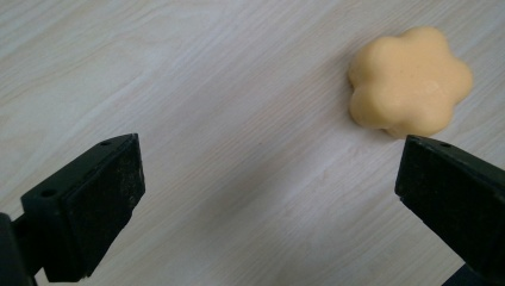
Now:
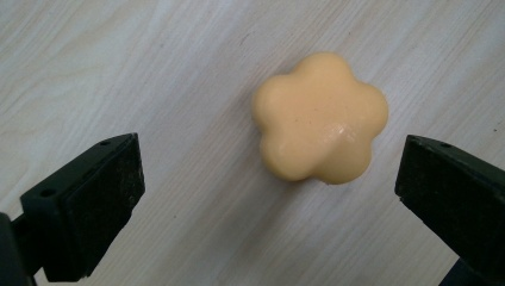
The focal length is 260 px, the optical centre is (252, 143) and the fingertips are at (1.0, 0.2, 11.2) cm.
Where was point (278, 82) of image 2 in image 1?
[388, 41]
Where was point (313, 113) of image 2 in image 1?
[415, 69]
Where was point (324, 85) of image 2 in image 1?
[426, 50]
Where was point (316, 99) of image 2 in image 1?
[418, 59]
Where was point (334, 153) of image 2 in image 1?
[426, 104]
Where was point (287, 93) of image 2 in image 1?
[396, 50]
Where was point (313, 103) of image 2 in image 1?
[416, 61]
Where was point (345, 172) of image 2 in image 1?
[432, 122]
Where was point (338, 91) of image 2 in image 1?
[437, 57]
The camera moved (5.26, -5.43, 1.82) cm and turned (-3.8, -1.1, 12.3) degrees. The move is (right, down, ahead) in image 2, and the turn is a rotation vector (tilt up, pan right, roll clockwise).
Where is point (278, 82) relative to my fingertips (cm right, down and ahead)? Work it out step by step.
Same point in image 1: (388, 41)
Lens distortion: small
Without the rotation = (388, 41) rotated by (3.8, 1.1, -12.3) degrees = (371, -9)
Disparity in x = 371 − 278 = 93 px
Pixels from centre = 371 − 252 = 119 px
Depth = (focal length × move right − pixels from centre × move ahead) ÷ disparity = (260 × 5.26 − 119 × 1.82) ÷ 93 = (1367.6 − 216.58) ÷ 93 = 1151.02 ÷ 93 = 12.4 cm
Right of the camera = (x − centre x) × depth ÷ focal length = (278 − 252) × 12.4 ÷ 260 = 1.2 cm
Down from the camera = (y − centre y) × depth ÷ focal length = (82 − 143) × 12.4 ÷ 260 = -2.9 cm
Offset = (right, down, depth) − fingertips = (1.2, -2.9, 12.4) − (1.0, 0.2, 11.2) = (0.2, -3.1, 1.2) cm
Would closing now pinch that exact spot? no
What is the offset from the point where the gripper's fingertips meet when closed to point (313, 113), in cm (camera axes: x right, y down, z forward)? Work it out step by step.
Same point in image 1: (415, 69)
Lens distortion: small
Without the rotation = (415, 69) rotated by (3.8, 1.1, -12.3) degrees = (404, 14)
Disparity in y = 14 − 113 = -99 px
Pixels from centre = 14 − 143 = -129 px
Depth = (focal length × move down − pixels from centre × move ahead) ÷ disparity = (260 × (-5.43) − (-129) × 1.82) ÷ (-99) = (-1411.8 − (-234.78)) ÷ (-99) = -1177.02 ÷ (-99) = 11.9 cm
Right of the camera = (x − centre x) × depth ÷ focal length = (313 − 252) × 11.9 ÷ 260 = 2.8 cm
Down from the camera = (y − centre y) × depth ÷ focal length = (113 − 143) × 11.9 ÷ 260 = -1.4 cm
Offset = (right, down, depth) − fingertips = (2.8, -1.4, 11.9) − (1.0, 0.2, 11.2) = (1.8, -1.6, 0.7) cm
Would closing now pinch that exact spot? maybe
